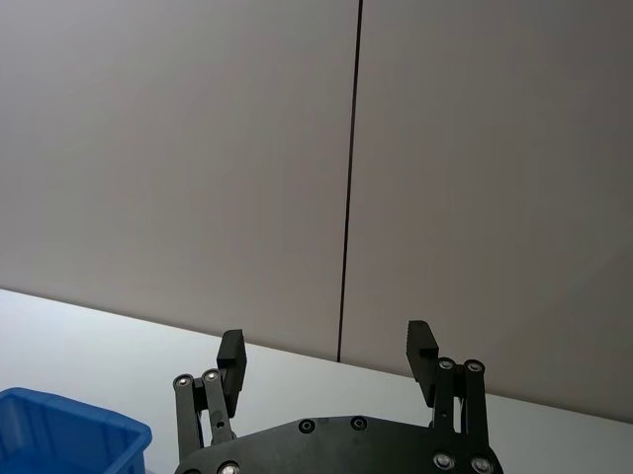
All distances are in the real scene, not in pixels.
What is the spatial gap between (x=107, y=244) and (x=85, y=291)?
118 millimetres

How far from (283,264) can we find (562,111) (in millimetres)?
385

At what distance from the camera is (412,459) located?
10.1 cm

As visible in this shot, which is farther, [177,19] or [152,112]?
[152,112]

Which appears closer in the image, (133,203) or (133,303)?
(133,203)

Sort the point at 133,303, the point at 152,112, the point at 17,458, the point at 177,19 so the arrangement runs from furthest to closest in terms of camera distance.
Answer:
the point at 133,303 → the point at 152,112 → the point at 177,19 → the point at 17,458

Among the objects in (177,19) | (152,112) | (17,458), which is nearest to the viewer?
(17,458)

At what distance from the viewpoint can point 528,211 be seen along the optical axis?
0.44 meters

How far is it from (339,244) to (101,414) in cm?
32.9

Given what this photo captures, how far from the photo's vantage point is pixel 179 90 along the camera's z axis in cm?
53.9

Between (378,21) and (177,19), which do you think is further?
(177,19)

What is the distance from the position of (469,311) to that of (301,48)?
1.284 ft

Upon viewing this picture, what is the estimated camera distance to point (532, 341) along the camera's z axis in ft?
1.59

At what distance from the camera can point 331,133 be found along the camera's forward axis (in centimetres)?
49.0

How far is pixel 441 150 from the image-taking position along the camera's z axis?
453 mm

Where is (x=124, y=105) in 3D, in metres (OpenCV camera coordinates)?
(-0.283, -0.197, 0.574)

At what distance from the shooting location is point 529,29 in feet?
1.28

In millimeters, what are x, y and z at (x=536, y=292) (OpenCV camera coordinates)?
(267, 67, 465)

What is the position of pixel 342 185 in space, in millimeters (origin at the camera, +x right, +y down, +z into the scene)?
(36, -68, 505)

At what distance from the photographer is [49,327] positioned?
2.067 ft

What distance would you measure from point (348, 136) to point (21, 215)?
62.5 cm

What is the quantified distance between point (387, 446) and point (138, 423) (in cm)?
33.4

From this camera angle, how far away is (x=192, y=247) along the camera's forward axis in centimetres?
61.1
